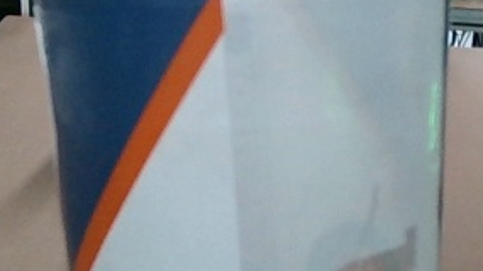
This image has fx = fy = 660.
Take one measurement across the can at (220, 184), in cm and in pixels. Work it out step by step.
Real span ≈ 5.8 cm
Opposite edges: (61, 184), (439, 184)
Span in the image = 439 − 61 = 378 px
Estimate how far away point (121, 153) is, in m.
0.091
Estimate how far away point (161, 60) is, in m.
0.086
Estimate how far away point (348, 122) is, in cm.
9.0
